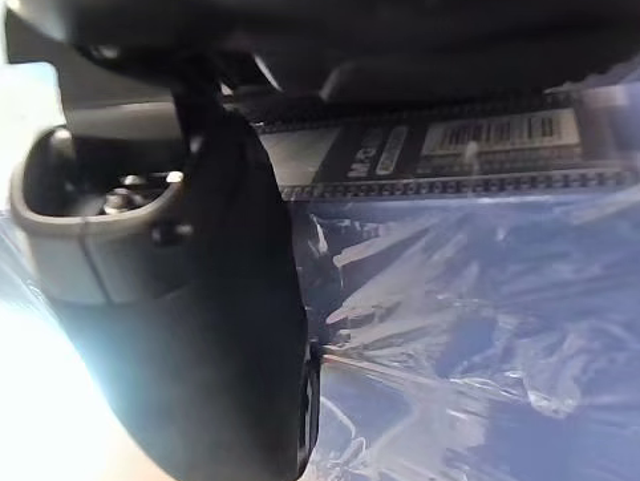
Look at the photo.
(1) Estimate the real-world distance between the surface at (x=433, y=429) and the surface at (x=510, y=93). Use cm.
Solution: 8.6 cm
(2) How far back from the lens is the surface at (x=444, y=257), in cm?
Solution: 6.9 cm
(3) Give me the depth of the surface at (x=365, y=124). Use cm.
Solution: 8.2 cm
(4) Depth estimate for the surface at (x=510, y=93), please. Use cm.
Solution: 5.9 cm
